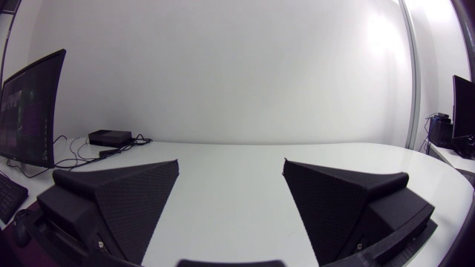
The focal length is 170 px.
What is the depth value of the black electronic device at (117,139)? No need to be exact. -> It's about 66cm away.
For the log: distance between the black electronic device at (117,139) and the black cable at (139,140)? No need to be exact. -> Around 13cm.
